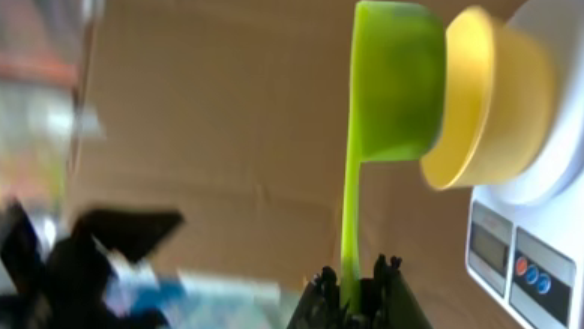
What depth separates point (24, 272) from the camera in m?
0.359

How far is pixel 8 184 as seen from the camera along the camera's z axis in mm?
1114

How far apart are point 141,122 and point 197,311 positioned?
1.481 ft

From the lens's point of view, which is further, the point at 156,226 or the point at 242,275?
the point at 242,275

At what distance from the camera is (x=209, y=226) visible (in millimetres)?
1128

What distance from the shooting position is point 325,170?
111.7 cm

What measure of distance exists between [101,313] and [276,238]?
0.769 metres

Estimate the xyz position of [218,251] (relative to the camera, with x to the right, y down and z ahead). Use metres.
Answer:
(-0.163, 0.196, 1.139)

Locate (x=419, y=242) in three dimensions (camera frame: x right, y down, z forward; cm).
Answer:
(15.1, 9.1, 56.5)

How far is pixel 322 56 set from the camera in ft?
3.512

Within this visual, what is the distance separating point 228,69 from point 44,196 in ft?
1.598

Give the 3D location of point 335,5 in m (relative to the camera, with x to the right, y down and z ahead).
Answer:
(0.097, -0.351, 1.052)

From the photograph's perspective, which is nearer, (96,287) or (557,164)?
(557,164)

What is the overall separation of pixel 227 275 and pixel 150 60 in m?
0.506

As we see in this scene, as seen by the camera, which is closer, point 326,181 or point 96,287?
point 96,287

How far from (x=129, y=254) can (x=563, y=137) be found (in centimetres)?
34.5

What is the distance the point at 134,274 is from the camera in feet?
3.779

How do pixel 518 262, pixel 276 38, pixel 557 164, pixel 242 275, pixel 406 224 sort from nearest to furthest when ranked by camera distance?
pixel 557 164, pixel 518 262, pixel 406 224, pixel 276 38, pixel 242 275

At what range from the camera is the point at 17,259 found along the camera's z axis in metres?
0.348

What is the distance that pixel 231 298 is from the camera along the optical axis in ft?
3.829

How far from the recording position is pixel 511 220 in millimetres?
327

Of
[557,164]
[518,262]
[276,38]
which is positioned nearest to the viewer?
[557,164]

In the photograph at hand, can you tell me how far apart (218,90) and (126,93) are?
19.2 centimetres
